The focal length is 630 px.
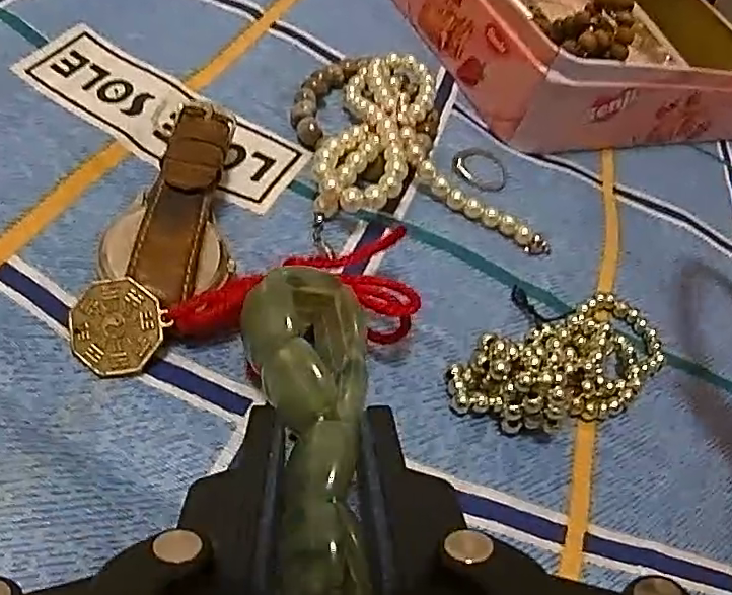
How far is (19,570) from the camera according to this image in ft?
0.314

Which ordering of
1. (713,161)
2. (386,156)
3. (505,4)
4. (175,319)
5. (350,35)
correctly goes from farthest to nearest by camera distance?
(713,161) → (350,35) → (505,4) → (386,156) → (175,319)

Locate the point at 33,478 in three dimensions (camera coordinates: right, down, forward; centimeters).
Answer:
(-6.5, 3.7, 10.8)

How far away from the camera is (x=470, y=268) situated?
0.188 meters

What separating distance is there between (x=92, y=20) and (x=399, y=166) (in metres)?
0.125

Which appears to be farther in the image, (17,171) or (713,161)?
(713,161)

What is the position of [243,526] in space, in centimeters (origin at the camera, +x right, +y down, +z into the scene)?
(-1.7, 3.3, 8.4)

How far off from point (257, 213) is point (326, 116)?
0.058 m

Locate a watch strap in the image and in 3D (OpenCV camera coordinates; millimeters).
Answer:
[179, 196], at (-48, -26, 155)

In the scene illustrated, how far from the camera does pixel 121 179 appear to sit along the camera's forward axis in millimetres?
166

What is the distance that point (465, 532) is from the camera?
0.270ft

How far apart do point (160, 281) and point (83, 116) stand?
0.232ft

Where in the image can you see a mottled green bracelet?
(308, 378)

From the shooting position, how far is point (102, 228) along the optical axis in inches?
6.03

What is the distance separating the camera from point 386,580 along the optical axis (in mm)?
77

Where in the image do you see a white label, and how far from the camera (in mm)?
(161,115), 187 mm

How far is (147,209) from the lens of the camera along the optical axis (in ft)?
0.496

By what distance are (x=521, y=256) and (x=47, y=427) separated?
14.9cm

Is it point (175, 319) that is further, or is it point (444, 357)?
point (444, 357)

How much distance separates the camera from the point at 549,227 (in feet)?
0.702
